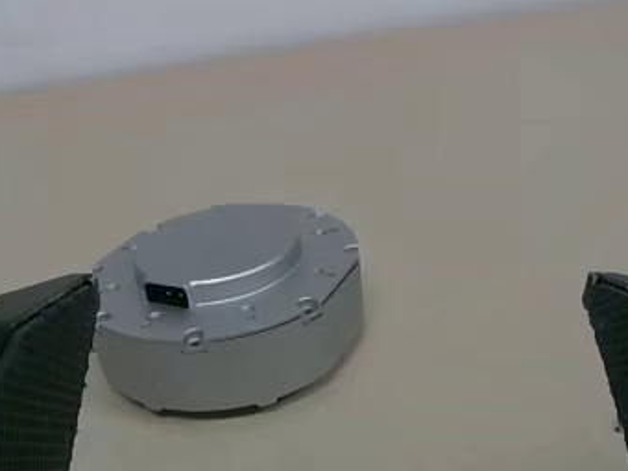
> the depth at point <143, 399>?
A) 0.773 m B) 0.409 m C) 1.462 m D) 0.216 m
D) 0.216 m
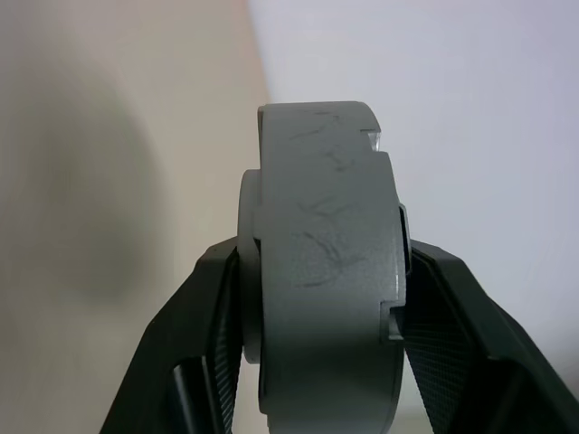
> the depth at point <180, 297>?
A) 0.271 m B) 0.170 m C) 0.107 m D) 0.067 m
D) 0.067 m
